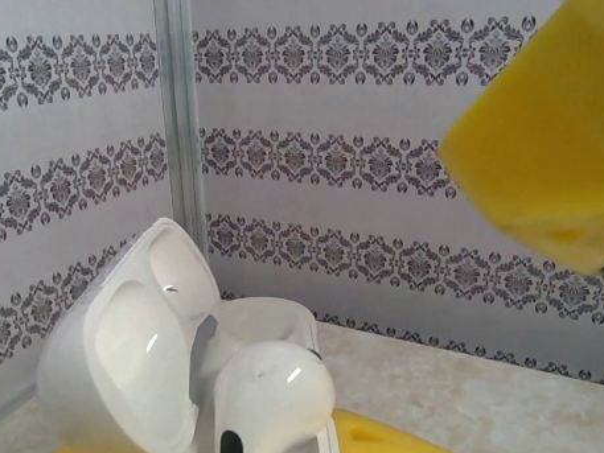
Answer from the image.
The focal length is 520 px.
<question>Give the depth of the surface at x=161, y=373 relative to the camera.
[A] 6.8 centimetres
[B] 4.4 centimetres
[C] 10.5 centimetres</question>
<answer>A</answer>
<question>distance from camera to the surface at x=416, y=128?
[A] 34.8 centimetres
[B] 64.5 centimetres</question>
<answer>B</answer>
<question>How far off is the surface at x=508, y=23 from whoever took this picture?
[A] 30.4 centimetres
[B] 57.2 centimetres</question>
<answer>B</answer>
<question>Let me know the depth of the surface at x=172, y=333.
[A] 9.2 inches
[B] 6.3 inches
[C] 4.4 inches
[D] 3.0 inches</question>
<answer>D</answer>
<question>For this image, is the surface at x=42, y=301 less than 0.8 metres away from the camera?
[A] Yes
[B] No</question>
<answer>A</answer>
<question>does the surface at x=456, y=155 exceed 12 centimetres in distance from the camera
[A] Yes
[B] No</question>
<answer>B</answer>
